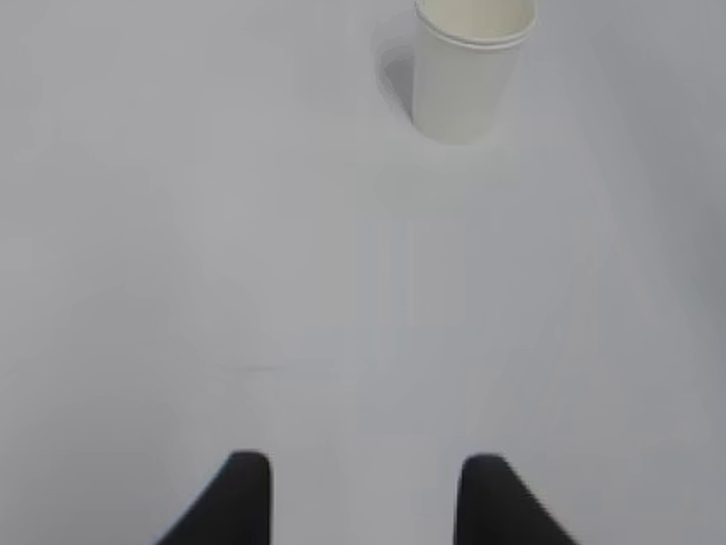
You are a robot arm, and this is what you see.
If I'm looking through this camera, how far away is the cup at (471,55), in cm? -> around 45.9 cm
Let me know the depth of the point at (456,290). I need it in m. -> around 0.444 m
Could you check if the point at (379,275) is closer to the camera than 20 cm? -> nope
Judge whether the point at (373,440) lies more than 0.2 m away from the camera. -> yep
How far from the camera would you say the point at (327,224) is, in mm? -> around 467 mm
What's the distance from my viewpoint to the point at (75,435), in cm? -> around 36.9 cm
